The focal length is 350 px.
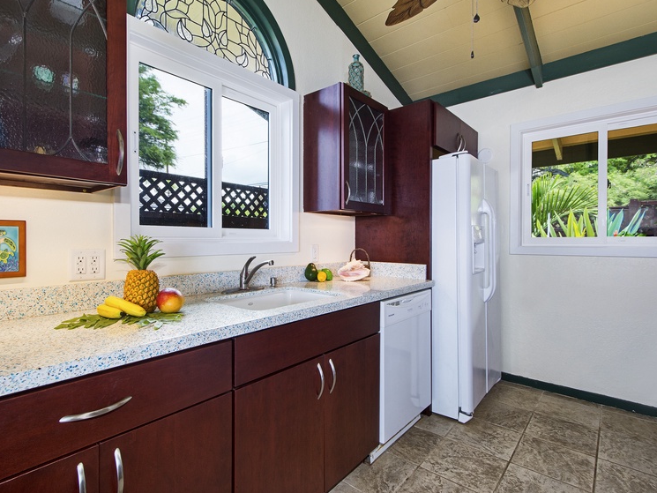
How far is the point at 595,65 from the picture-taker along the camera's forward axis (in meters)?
2.71

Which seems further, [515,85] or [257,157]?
[515,85]

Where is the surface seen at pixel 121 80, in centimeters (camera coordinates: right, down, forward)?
(-70, -56, 113)

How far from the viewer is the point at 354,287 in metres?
2.09

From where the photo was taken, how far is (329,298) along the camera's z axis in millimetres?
1737

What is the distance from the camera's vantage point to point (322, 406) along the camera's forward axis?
1538 millimetres

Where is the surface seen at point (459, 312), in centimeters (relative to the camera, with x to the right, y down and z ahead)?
(87, 44, 237)

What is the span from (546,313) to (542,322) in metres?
0.08

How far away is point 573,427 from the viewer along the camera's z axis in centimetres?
240

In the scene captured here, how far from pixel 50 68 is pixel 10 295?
76 centimetres

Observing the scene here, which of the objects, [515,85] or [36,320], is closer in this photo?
[36,320]

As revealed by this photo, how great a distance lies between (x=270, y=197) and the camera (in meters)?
2.30

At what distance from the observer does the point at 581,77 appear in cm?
279

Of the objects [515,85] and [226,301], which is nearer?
[226,301]

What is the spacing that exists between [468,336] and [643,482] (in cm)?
103

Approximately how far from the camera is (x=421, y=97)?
3.47 meters

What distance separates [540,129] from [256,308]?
2.79m

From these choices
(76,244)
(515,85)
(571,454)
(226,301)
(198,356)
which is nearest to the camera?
(198,356)

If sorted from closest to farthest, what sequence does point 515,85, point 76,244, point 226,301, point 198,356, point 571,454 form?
1. point 198,356
2. point 76,244
3. point 226,301
4. point 571,454
5. point 515,85

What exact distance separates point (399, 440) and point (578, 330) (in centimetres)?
175

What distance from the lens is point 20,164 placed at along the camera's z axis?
0.93m

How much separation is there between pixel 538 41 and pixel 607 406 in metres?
2.82

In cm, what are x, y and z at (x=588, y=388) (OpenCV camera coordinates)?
(201, 110, 280)
